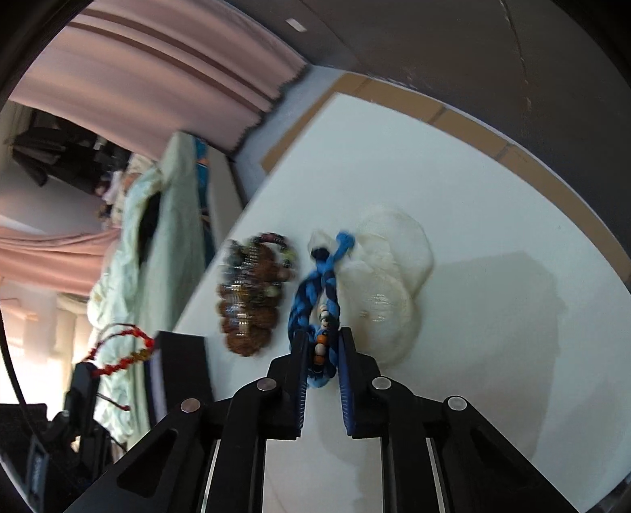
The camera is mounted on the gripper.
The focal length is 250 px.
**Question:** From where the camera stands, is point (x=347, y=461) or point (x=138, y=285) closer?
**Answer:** point (x=347, y=461)

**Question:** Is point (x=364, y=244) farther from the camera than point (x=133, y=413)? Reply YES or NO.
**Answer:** NO

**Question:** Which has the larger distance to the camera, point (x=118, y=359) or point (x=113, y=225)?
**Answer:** point (x=113, y=225)

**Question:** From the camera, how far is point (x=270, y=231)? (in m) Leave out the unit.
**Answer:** 0.216

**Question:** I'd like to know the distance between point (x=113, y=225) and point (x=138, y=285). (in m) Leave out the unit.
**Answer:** 1.330

